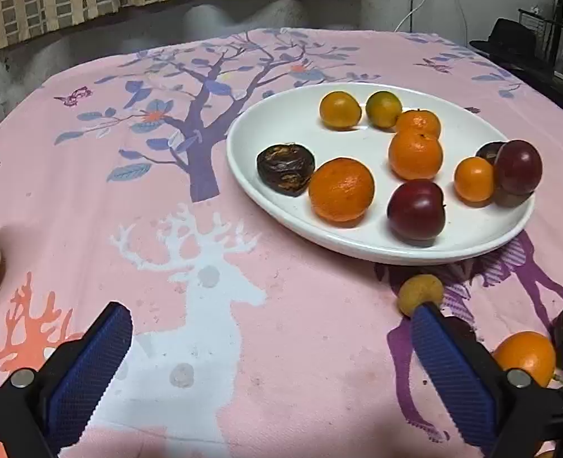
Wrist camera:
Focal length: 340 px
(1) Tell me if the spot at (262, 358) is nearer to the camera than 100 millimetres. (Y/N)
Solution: N.
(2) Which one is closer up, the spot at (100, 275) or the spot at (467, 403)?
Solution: spot at (467, 403)
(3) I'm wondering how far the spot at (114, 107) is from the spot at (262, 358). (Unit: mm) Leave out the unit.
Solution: 388
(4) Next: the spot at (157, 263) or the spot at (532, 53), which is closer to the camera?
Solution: spot at (157, 263)
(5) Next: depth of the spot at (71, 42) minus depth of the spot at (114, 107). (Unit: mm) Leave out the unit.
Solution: 455
